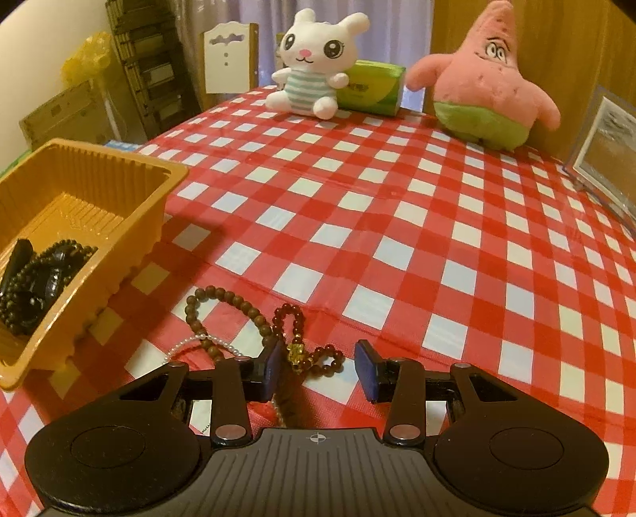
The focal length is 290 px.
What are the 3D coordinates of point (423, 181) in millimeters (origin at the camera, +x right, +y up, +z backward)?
(114, 102, -298)

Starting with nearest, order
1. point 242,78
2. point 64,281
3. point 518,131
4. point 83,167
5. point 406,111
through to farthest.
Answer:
point 64,281
point 83,167
point 518,131
point 406,111
point 242,78

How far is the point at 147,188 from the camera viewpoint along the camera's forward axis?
0.730 ft

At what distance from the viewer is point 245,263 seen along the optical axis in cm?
22.3

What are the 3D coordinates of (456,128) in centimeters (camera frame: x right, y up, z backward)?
(20.3, 21.5, -36.6)

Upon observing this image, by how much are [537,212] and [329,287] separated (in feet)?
0.86

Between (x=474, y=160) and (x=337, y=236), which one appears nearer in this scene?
(x=337, y=236)

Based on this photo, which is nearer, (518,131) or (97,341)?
(97,341)

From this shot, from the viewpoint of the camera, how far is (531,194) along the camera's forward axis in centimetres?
29.0

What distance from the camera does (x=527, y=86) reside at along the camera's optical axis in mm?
276

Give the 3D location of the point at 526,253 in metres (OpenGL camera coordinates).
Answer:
(0.192, 0.020, -0.225)

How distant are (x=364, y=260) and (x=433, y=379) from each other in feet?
0.47

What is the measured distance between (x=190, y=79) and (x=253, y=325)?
2260 mm

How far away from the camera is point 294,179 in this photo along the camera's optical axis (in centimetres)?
30.1

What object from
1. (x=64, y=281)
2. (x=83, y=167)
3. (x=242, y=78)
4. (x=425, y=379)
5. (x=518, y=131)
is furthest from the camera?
(x=242, y=78)

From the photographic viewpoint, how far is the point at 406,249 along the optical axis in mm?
228

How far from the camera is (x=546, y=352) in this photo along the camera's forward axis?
0.16 meters

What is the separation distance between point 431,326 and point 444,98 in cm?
33.9

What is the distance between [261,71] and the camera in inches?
51.34

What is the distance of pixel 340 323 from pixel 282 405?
0.06m

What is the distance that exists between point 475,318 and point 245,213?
21.1cm

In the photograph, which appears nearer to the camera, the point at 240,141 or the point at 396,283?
the point at 396,283

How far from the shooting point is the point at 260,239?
240mm
